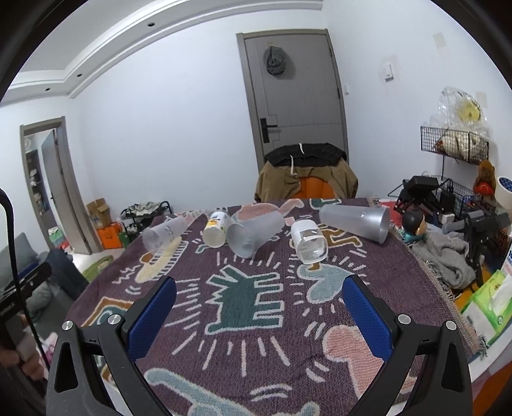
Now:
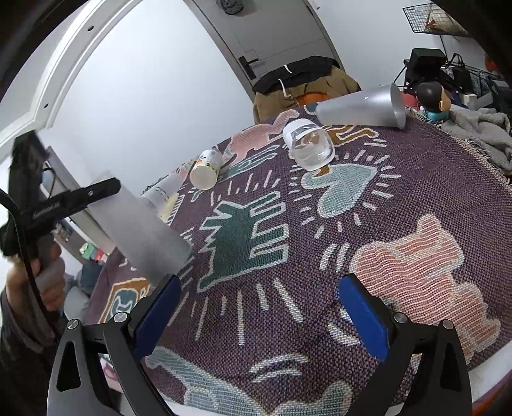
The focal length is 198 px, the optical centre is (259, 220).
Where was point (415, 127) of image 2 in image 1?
[391, 244]
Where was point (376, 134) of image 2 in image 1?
[360, 244]
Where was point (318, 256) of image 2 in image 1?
[304, 327]
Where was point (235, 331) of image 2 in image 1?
[239, 366]
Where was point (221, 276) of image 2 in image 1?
[228, 326]
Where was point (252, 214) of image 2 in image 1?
[255, 286]
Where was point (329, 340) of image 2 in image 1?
[306, 378]
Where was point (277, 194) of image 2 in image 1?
[277, 275]
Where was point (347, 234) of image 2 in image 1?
[324, 317]
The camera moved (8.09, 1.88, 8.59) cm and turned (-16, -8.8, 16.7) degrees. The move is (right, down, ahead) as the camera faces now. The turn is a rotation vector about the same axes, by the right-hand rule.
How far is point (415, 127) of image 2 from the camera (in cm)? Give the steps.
Same point in image 1: (391, 244)
Lens distortion: too large to triangulate
Depth ≈ 23.1 cm
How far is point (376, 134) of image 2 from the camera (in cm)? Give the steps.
Same point in image 1: (360, 244)
Lens distortion: too large to triangulate
Depth ≈ 27.8 cm
